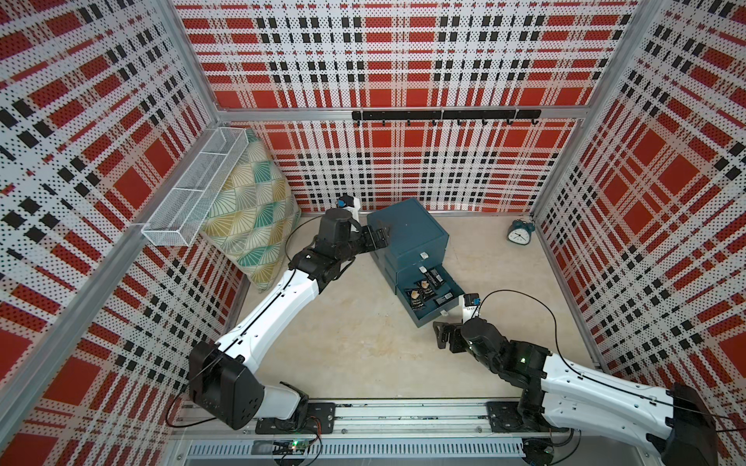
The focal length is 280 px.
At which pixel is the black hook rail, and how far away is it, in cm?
(484, 115), 90.3 cm
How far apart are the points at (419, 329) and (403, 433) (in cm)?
28.7
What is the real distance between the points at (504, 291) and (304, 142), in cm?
82.2
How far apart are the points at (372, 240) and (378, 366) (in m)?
0.418
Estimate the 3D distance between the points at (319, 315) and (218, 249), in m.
0.364
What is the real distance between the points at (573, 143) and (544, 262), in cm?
43.2
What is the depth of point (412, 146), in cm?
105.5
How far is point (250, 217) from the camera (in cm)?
86.4
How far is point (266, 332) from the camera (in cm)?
44.7
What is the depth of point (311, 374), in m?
0.834
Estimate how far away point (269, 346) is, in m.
0.465
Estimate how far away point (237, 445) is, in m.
0.714
